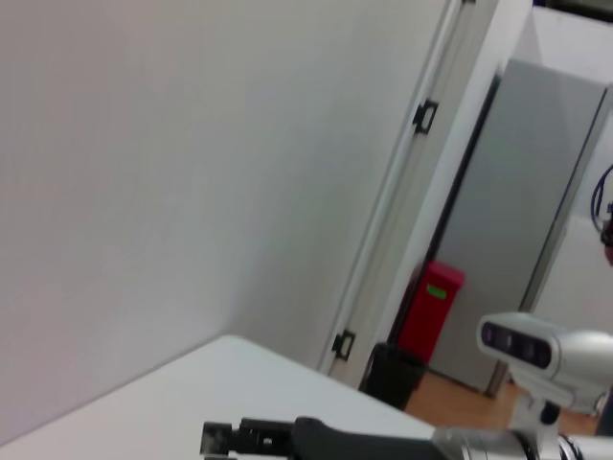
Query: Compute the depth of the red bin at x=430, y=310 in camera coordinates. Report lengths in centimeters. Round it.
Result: Around 269 centimeters
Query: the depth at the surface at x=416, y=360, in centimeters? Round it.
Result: Around 250 centimeters
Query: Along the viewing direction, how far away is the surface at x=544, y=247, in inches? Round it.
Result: Around 108 inches
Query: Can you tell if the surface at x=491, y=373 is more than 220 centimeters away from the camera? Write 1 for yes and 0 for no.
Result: 1
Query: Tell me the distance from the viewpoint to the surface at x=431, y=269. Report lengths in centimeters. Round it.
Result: Around 269 centimeters
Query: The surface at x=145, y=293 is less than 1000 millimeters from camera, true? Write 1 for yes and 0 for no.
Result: 1
